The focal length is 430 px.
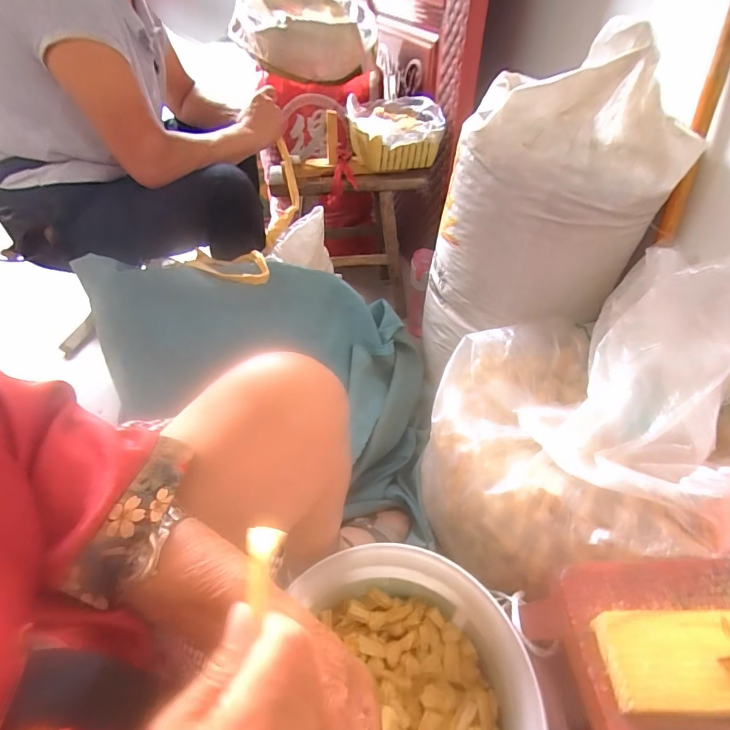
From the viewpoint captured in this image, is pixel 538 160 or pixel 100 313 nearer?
pixel 538 160

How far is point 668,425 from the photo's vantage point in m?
0.46

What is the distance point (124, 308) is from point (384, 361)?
0.45m

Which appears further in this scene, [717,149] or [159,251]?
[159,251]

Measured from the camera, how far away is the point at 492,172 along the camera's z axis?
54.8 cm

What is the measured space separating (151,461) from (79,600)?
0.08 m

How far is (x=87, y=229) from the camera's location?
0.76 metres

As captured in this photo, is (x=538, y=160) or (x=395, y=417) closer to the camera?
(x=538, y=160)

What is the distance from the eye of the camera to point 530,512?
18.48 inches

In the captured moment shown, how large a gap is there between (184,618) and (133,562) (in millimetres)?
46

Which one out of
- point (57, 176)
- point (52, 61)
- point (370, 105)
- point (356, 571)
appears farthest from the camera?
point (370, 105)

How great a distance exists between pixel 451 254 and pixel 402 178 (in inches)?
13.76

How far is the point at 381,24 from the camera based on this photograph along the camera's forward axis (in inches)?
44.56

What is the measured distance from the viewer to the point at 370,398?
75.4cm

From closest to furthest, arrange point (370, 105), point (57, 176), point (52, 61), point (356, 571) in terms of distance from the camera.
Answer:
1. point (356, 571)
2. point (52, 61)
3. point (57, 176)
4. point (370, 105)

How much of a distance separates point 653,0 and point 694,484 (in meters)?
0.66

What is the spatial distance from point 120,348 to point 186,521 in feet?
1.83

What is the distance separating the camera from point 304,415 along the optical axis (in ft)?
1.07

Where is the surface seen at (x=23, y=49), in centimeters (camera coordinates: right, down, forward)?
(-48.1, -44.4, 60.0)

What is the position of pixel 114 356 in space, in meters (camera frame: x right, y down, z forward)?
(-0.434, -0.015, 0.739)

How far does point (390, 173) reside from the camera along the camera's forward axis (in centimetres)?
95.7

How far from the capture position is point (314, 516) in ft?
1.35

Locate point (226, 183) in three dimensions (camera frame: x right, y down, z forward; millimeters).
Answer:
(-237, -312, 733)
